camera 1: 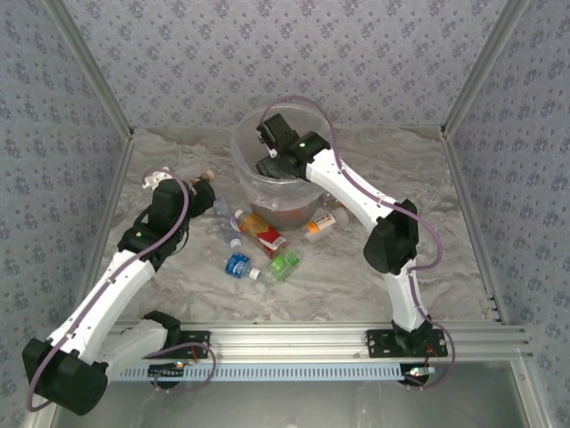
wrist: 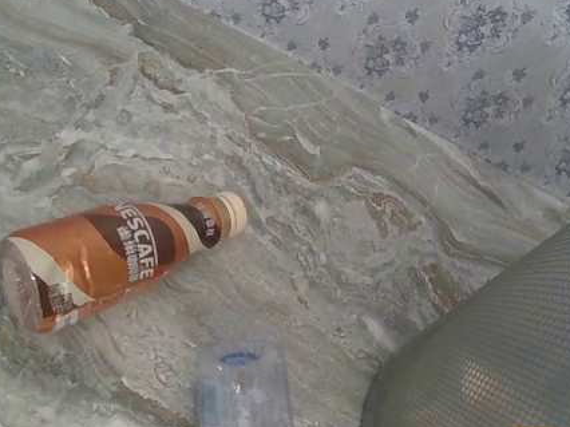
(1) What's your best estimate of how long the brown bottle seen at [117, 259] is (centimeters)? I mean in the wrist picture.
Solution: I make the brown bottle seen at [117, 259] about 16.7 centimetres.
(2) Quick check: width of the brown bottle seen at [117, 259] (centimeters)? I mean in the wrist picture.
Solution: 5.3 centimetres, roughly.
